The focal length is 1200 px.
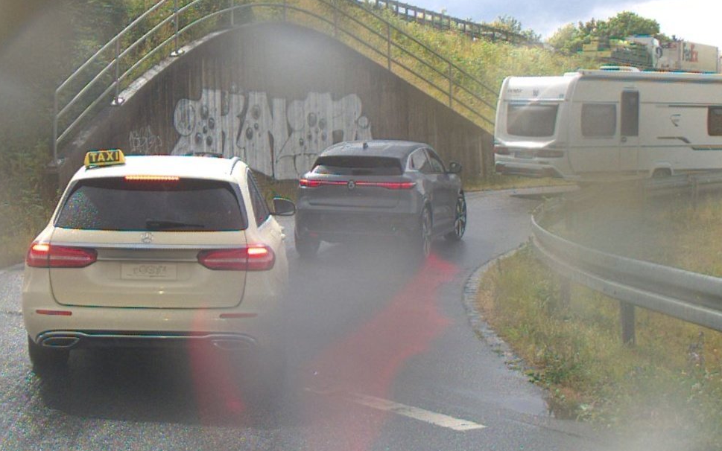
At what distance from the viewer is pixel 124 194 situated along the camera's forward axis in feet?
25.0

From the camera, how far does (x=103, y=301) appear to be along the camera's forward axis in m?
7.54

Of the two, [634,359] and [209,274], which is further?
[634,359]

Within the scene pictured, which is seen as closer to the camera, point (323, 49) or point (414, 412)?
point (414, 412)

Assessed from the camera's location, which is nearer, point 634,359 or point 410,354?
point 634,359

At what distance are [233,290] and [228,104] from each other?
705 inches

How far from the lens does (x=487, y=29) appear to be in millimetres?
70248

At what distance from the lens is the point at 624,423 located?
722 centimetres

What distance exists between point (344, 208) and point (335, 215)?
0.20 meters

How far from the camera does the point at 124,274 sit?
7.57m

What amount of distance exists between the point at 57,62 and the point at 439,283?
13211 millimetres

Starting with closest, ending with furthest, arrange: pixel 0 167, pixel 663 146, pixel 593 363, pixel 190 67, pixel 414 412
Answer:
pixel 414 412, pixel 593 363, pixel 0 167, pixel 190 67, pixel 663 146

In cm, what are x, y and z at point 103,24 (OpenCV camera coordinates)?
(-547, -410, 2511)

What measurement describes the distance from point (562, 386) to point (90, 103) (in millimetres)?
16274

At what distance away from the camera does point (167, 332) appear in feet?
24.5

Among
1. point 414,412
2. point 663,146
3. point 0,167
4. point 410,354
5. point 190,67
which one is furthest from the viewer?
point 663,146

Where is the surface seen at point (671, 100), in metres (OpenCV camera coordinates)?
(6.82, -2.65, 27.30)

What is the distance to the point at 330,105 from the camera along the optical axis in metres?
28.1

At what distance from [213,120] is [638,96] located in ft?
30.3

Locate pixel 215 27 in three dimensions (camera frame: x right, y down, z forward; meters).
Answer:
(-3.12, -4.06, 25.56)

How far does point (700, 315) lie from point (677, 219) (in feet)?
43.9

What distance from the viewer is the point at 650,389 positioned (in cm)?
770

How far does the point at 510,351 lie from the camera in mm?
9662
